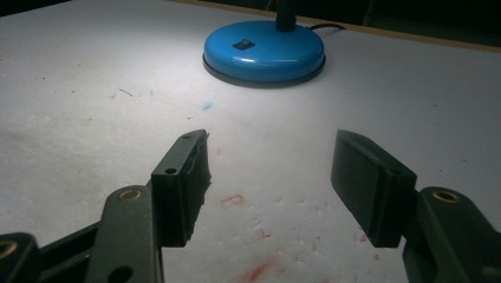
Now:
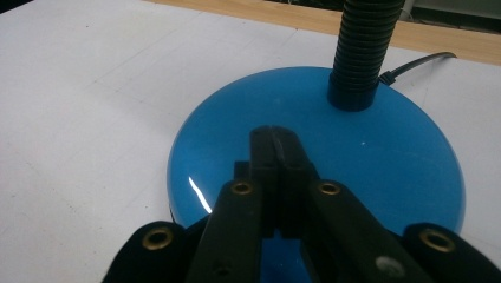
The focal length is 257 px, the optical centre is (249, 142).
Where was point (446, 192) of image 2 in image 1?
[315, 50]
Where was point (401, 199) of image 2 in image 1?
[298, 50]
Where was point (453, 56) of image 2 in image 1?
[343, 28]
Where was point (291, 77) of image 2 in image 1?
[260, 23]
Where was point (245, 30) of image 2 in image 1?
[235, 16]
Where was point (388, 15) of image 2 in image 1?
out of view
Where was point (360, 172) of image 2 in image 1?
[285, 44]
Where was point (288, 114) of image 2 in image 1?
[258, 32]
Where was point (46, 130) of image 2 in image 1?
[128, 48]
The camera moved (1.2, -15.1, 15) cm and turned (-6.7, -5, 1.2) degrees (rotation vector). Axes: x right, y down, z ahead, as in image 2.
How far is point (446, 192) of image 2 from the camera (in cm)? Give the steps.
Match in image 1: (315, 50)
Lens distortion: small
Without the rotation = (315, 50) rotated by (6.7, 5, -1.2) degrees = (341, 10)
Disparity in y = 10 - 192 = -182 px
Pixels from centre = 10 - 142 = -132 px
Depth = (focal length · move down - pixels from centre · move ahead) / disparity = (257 · (-15.1) - (-132) · 15) / (-182) = (-3880.7 - (-1980)) / (-182) = -1900.7 / (-182) = 10.4 cm
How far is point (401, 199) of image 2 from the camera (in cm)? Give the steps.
Match in image 1: (298, 50)
Lens distortion: small
Without the rotation = (298, 50) rotated by (6.7, 5, -1.2) degrees = (323, 11)
Disparity in y = 11 - 199 = -188 px
Pixels from centre = 11 - 142 = -131 px
Depth = (focal length · move down - pixels from centre · move ahead) / disparity = (257 · (-15.1) - (-131) · 15) / (-188) = (-3880.7 - (-1965)) / (-188) = -1915.7 / (-188) = 10.2 cm
